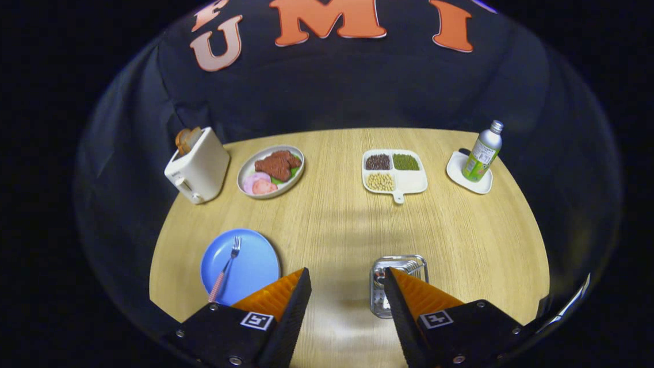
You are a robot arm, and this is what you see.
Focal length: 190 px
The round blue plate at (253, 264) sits 32.2 centimetres from the camera.
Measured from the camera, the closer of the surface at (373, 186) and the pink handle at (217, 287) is the pink handle at (217, 287).
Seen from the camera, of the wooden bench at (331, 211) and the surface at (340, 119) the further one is the surface at (340, 119).
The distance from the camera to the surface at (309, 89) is 57.6 centimetres.
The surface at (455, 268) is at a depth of 24.7 centimetres.
